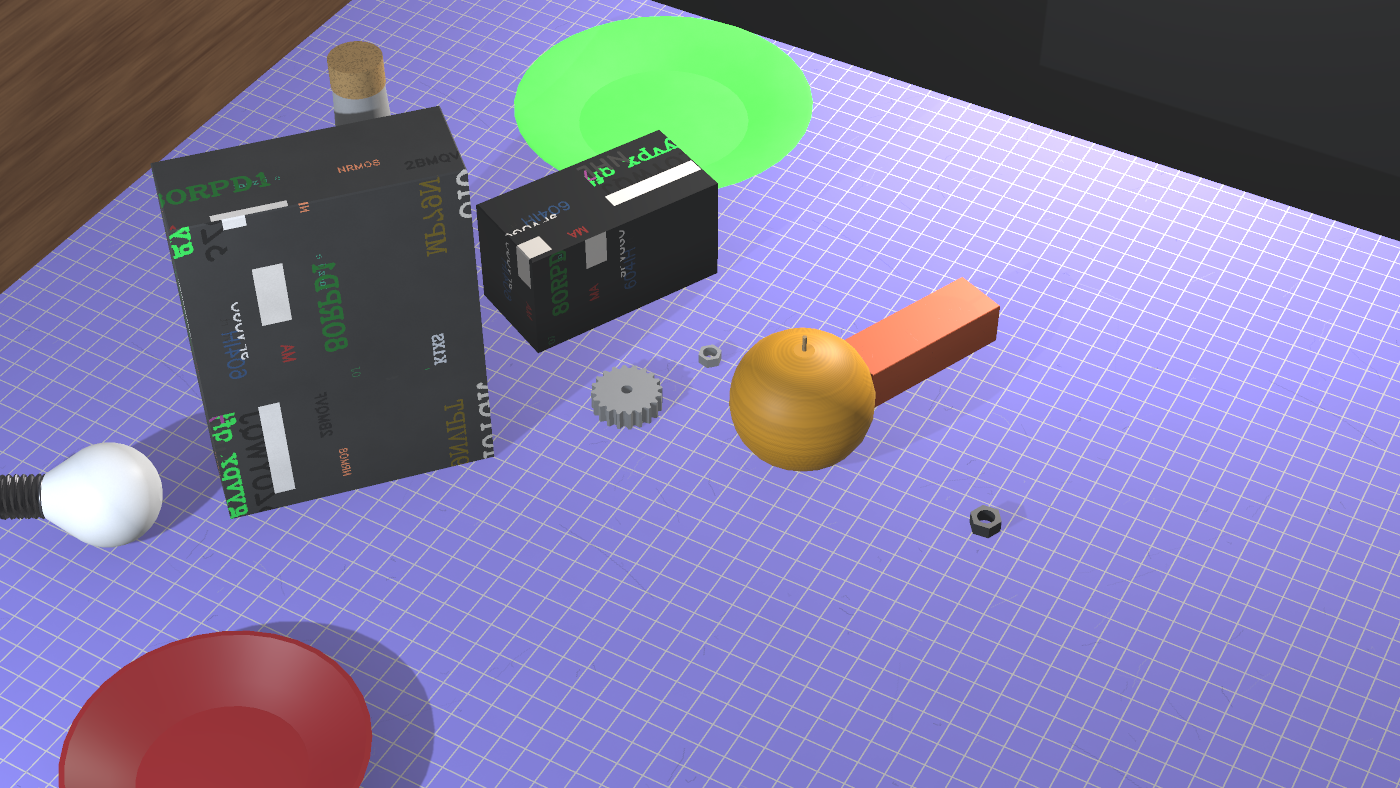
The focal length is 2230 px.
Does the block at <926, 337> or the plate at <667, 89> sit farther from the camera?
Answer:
plate
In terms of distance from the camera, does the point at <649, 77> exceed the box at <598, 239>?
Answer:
yes
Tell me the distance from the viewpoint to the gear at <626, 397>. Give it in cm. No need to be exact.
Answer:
132
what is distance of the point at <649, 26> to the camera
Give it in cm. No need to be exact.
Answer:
159
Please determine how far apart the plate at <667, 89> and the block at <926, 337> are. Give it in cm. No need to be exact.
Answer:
33
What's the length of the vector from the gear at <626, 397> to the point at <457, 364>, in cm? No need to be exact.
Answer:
12
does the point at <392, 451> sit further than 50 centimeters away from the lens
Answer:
yes
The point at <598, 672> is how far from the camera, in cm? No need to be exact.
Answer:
119
